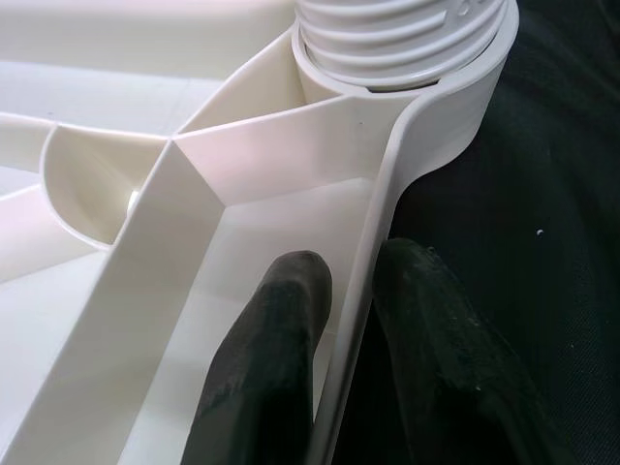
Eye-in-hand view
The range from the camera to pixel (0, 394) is 0.136 metres.
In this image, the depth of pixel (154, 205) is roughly 0.115 metres.
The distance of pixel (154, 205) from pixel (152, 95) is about 0.095 metres.
